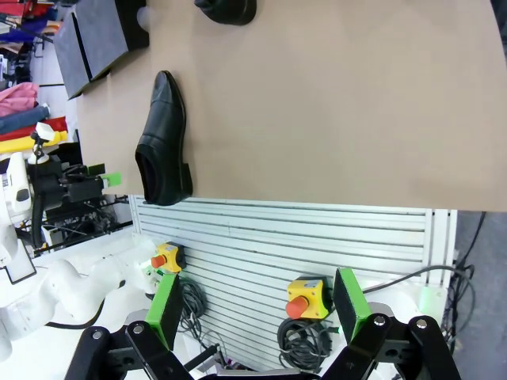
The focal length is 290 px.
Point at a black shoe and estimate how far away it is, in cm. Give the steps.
Position in the image: (166, 177)
Edges: (139, 140), (183, 136)
Apparent span = √((183 - 139)² + (140 - 136)²) = 44 px
Real span ≈ 8.7 cm
Depth = focal length · real span / apparent span = 290 · 8.7 / 44 = 57.3 cm
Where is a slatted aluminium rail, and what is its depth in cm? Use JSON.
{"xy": [247, 247], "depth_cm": 72.6}
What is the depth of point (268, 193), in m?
0.477
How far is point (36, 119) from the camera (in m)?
1.512
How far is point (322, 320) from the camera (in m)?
0.602
